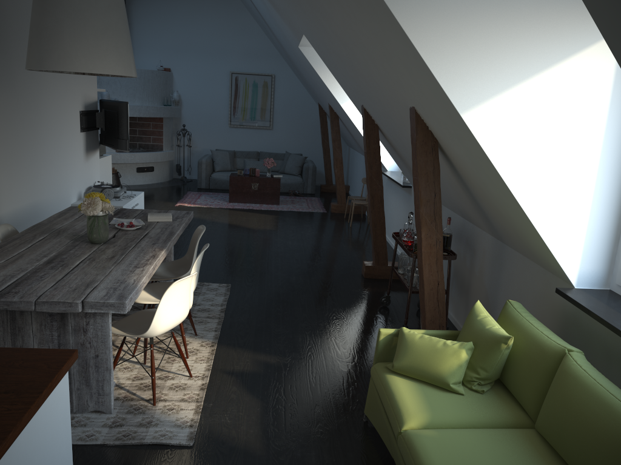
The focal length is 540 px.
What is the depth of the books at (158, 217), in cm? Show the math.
Endpoints: (147, 217), (172, 217)
True size ≈ 21.9 cm
Size in the image = 172 - 147 = 25 px
Depth = focal length × true size / size in the image = 540 × 21.9 / 25 = 473.0 cm
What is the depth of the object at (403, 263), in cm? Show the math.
Endpoints: (404, 252), (399, 273)
True size ≈ 19.5 cm
Size in the image = √((404 - 399)² + (273 - 252)²) = 22 px
Depth = focal length × true size / size in the image = 540 × 19.5 / 22 = 478.6 cm
